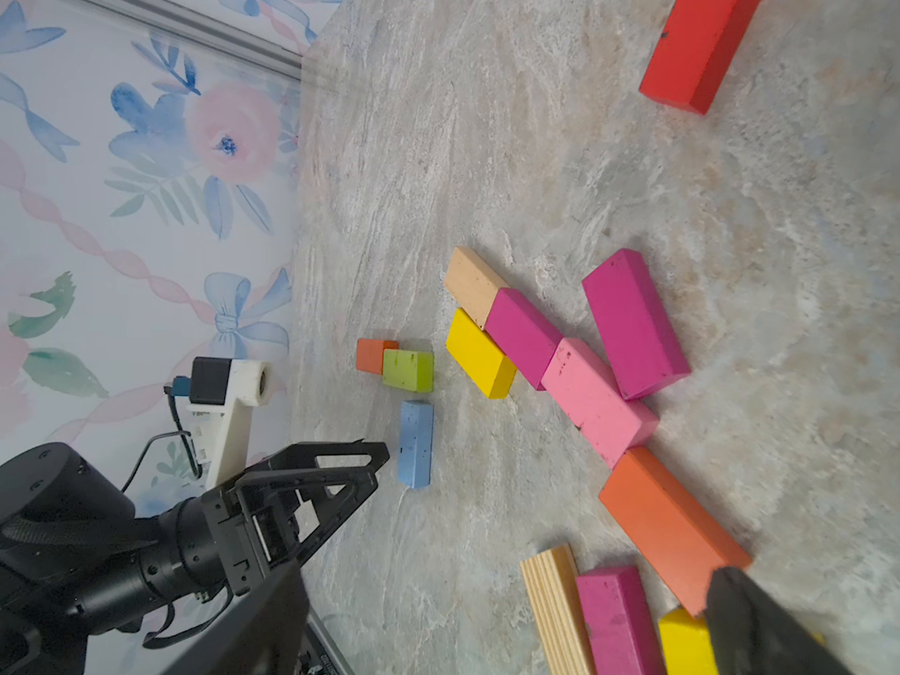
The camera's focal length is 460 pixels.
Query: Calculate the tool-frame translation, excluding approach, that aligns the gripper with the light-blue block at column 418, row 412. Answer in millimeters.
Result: 78 mm left and 124 mm down
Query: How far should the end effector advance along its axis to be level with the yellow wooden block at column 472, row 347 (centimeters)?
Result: about 20.8 cm
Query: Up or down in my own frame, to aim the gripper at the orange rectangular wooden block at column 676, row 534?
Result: down
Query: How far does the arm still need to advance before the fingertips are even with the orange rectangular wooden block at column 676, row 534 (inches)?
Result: about 2.8 in
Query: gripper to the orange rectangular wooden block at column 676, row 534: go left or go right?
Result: right
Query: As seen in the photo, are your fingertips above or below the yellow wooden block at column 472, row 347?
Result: below
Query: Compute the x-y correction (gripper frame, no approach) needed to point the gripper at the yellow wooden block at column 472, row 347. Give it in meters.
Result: 0.031 m left and 0.058 m down
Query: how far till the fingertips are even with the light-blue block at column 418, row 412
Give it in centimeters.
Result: about 23.0 cm
